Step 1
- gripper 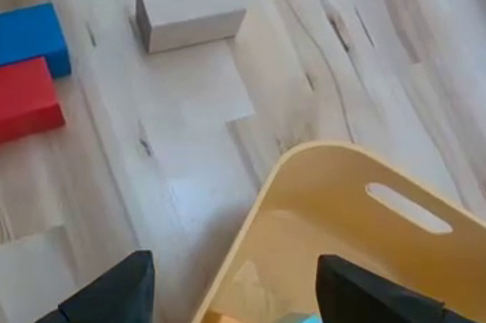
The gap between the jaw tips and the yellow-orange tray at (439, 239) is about 16.0 centimetres.
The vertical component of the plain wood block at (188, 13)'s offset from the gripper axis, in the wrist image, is 6.3 centimetres up.
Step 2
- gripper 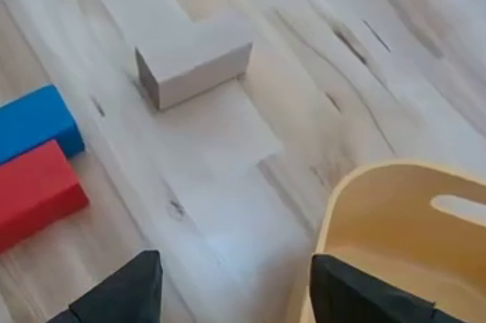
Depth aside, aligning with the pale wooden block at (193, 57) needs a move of 1.3 centimetres to the left and 4.0 centimetres up.
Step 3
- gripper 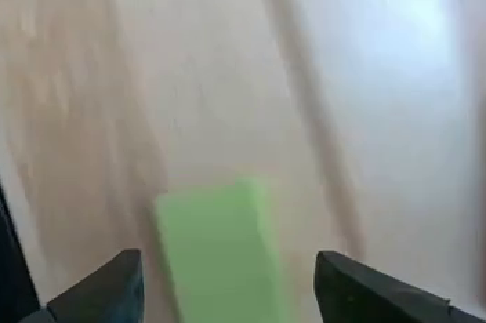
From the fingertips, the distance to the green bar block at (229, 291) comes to 1.9 centimetres.
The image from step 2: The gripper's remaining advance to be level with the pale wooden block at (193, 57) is 16.1 centimetres.
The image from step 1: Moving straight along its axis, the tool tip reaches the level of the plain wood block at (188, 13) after 18.1 centimetres.
